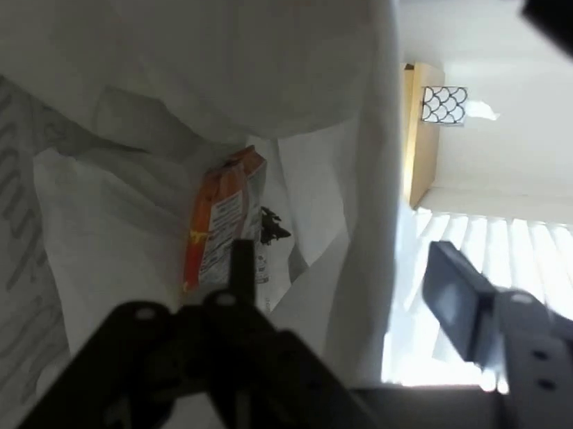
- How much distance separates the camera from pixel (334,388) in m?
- about 0.086 meters
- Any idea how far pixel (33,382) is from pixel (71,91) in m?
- about 0.166 meters
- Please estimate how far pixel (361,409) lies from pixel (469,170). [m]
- about 2.105 meters
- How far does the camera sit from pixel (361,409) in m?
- about 0.078 meters
